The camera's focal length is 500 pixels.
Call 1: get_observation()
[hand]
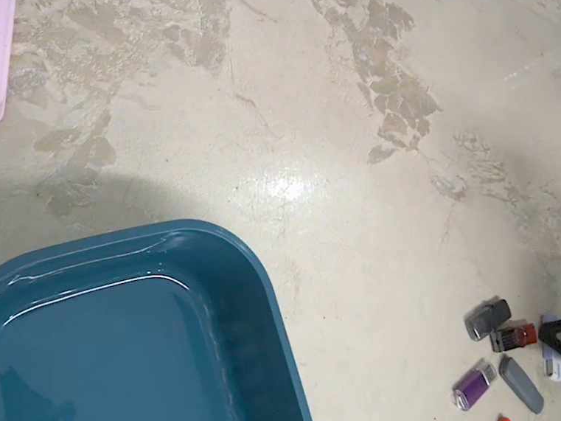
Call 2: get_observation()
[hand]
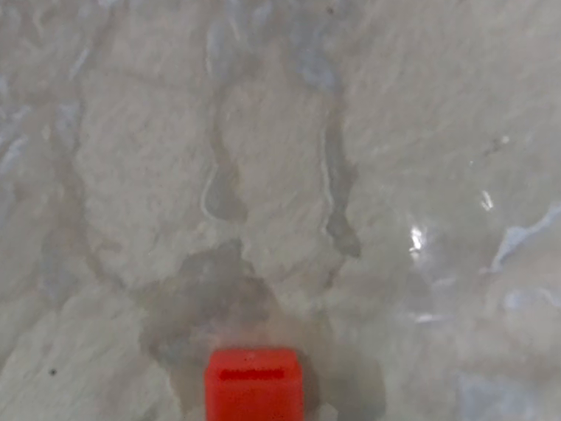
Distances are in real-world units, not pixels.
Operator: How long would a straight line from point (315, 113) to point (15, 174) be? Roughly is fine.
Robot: About 5cm apart.
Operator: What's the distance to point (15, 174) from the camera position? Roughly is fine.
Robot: Looks like 8cm.
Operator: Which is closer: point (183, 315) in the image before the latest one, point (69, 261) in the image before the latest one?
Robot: Point (69, 261) in the image before the latest one, it seems.
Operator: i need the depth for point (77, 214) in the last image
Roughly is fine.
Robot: The camera is 8cm from point (77, 214) in the last image.
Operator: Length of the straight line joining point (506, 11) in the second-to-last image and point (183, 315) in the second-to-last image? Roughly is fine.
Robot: 54cm or so.
